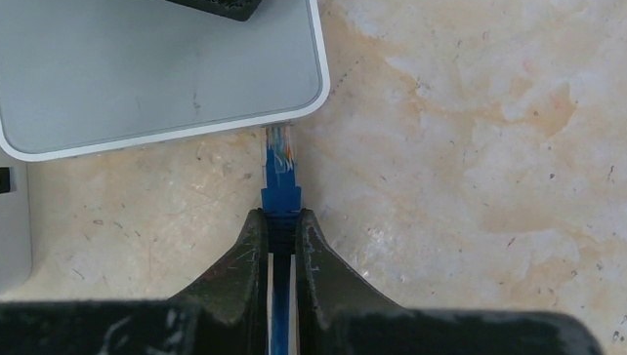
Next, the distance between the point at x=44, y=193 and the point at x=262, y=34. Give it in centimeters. 9.6 cm.
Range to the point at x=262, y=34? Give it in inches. 5.0 in.
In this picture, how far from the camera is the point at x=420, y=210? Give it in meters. 0.157 m.
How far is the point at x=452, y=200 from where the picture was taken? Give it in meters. 0.157 m.
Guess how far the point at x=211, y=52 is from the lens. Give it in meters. 0.127 m.
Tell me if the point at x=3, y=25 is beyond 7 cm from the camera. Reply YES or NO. YES.
